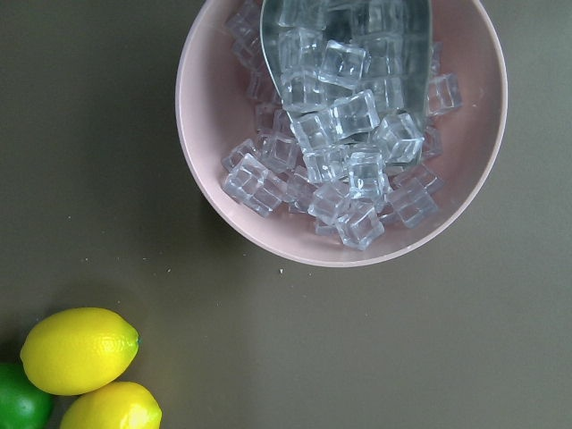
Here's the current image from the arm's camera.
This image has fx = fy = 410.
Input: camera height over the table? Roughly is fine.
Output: 36 cm
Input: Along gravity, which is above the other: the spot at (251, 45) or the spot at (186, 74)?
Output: the spot at (186, 74)
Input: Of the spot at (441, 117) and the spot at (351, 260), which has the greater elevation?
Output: the spot at (351, 260)
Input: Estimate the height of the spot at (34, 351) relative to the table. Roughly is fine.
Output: 6 cm
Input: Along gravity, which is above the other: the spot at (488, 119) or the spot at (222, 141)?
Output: the spot at (488, 119)
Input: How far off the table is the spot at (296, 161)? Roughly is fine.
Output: 6 cm
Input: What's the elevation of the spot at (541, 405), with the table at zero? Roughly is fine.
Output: 0 cm
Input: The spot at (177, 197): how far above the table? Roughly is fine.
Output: 0 cm
